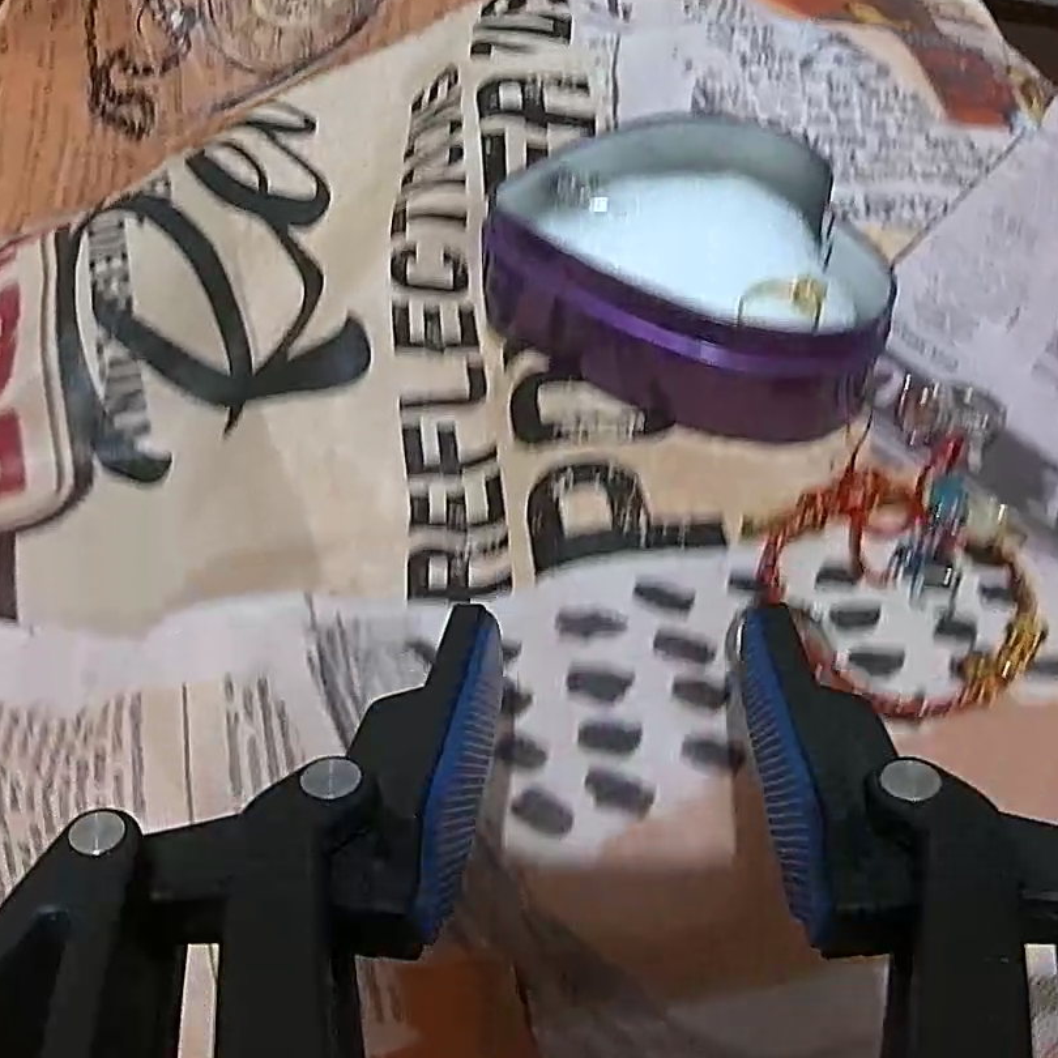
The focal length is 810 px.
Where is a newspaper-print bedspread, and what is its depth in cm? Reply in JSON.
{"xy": [161, 477], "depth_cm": 18.7}
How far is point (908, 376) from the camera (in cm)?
21.3
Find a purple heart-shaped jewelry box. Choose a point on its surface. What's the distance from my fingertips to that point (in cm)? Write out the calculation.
Where the fingertips would meet: pixel (622, 635), depth ≈ 13.1 cm
Purple heart-shaped jewelry box: pixel (704, 371), depth ≈ 17.7 cm
Forward = object depth - fingertip depth = 17.7 - 13.1 = 4.6 cm
Right of the fingertips ≈ 1.8 cm
Down from the fingertips ≈ -4.7 cm
Total distance = sqrt(forward^2 + right^2 + down^2) = sqrt(4.6^2 + 1.8^2 + (-4.7)^2) = 6.8 cm
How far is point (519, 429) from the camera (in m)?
0.190
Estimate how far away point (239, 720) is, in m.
0.134
